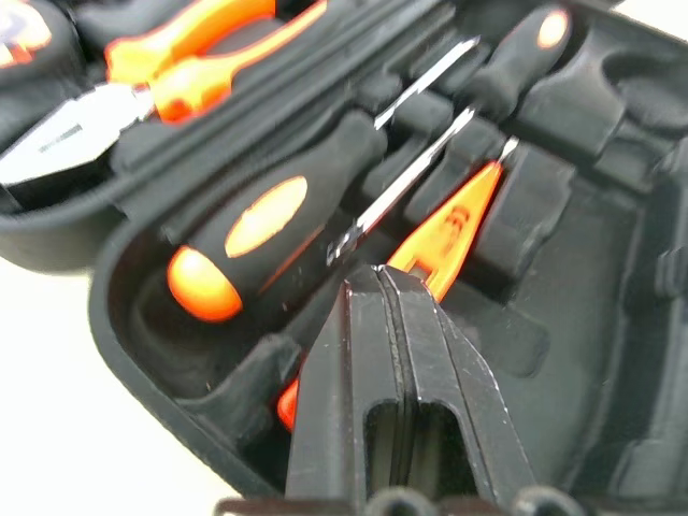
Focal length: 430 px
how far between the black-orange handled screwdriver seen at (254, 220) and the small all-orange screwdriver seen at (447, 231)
5cm.
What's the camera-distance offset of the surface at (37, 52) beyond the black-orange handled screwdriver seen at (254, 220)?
3cm.
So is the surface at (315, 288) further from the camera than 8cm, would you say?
Yes.
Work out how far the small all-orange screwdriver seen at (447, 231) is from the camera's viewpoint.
12cm.
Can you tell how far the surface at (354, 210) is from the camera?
14cm.
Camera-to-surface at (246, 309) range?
12cm.
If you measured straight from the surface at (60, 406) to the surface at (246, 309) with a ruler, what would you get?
5cm.
